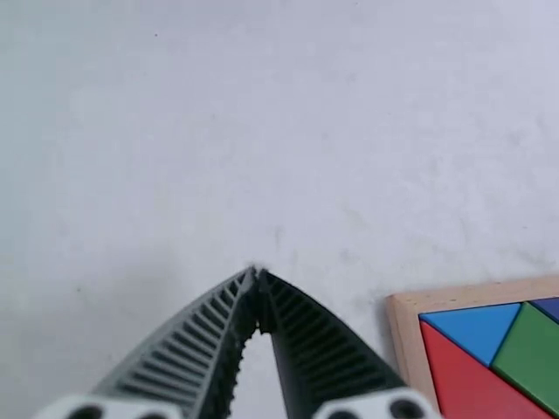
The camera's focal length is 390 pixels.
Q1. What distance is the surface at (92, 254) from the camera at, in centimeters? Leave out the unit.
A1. 17.8

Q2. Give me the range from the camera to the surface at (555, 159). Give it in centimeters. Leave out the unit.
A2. 21.4

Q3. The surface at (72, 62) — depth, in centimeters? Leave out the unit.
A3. 21.8

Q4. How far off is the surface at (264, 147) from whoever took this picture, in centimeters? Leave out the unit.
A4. 20.5

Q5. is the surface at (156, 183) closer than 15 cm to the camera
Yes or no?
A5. no

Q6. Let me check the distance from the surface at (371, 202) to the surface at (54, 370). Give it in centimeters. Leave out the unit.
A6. 15.7

